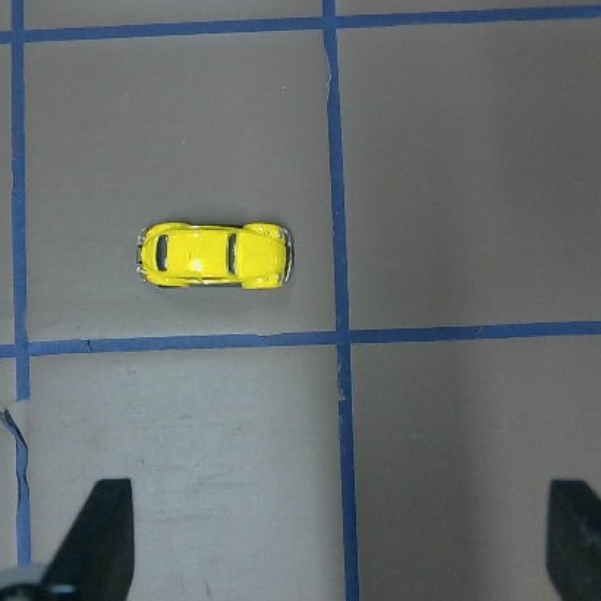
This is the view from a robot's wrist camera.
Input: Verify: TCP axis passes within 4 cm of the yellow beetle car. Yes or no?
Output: No.
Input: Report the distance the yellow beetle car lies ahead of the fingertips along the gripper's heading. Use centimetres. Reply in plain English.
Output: Around 31.9 cm to go.
